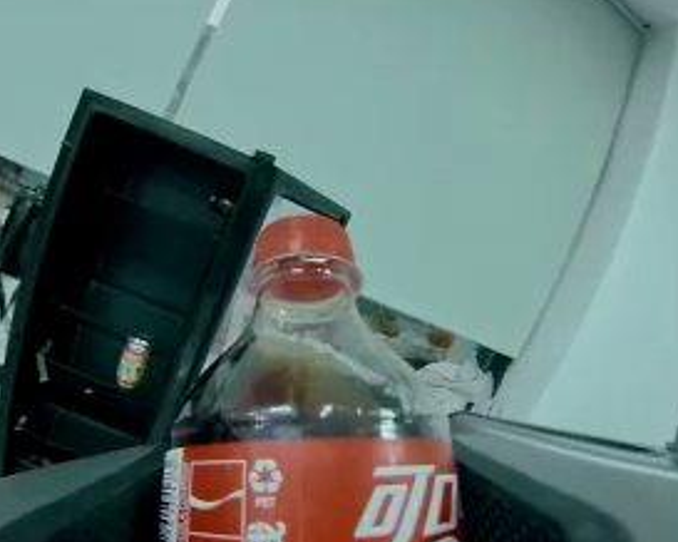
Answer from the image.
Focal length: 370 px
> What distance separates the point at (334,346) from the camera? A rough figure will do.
Approx. 10 cm
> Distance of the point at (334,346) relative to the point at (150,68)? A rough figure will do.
Approx. 134 cm
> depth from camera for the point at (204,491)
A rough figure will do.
Approx. 8 cm
